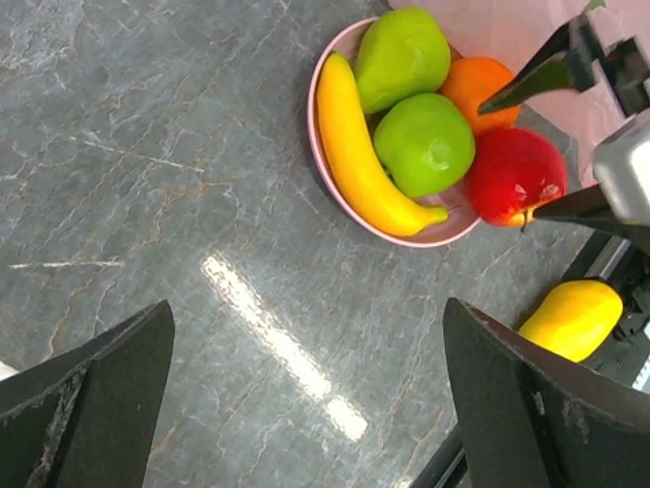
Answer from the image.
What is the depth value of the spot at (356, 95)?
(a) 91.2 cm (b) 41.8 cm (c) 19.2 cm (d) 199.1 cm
b
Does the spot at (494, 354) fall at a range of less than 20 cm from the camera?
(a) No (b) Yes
b
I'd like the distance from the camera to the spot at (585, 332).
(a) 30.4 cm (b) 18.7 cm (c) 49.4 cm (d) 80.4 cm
c
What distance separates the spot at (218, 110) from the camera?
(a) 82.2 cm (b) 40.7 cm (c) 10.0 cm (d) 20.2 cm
b
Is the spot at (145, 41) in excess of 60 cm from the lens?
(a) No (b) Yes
a
